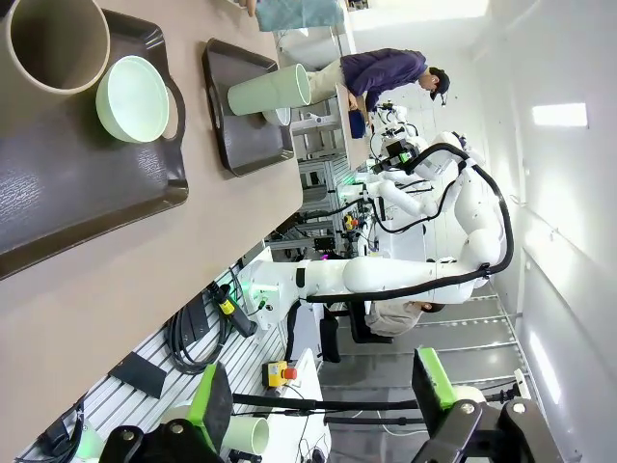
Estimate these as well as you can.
is the spot at pixel 516,172 further away than 300 cm from cam
Return a boolean.
True
How far off is the tan tumbler located at 53,44 from the spot at pixel 516,172? Round it. Reply in plain English.
Straight line: 466 cm.
Taking 500 cm as the threshold, is the spot at pixel 564,339 beyond it from the camera? Return a boolean.
False
